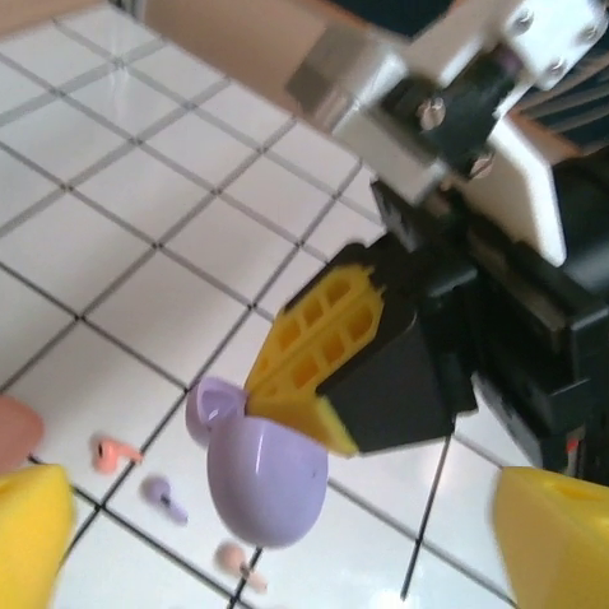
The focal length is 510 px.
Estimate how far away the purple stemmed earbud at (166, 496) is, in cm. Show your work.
Real span ≈ 3.4 cm
Opposite edges: (145, 481), (187, 512)
Span in the image = √((187 − 145)² + (512 − 481)²) = 52 px
Distance from the camera = focal length × real span / span in the image = 510 × 3.4 / 52 = 33.3 cm
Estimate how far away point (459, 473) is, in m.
0.406
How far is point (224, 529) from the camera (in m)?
0.326
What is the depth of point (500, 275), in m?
0.141
